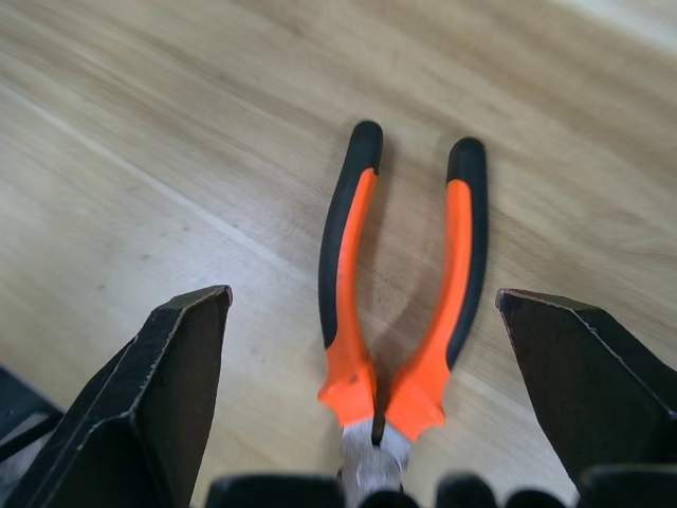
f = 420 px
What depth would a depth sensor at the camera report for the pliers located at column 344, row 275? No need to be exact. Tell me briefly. Depth: 149 mm.
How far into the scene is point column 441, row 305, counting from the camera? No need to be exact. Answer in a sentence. The camera is 146 mm from point column 441, row 305.
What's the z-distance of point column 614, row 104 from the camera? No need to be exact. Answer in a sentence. The depth is 155 mm.
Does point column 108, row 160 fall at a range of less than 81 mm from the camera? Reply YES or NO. NO
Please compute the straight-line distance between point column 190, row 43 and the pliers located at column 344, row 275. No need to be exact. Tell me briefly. Roughly 119 mm.
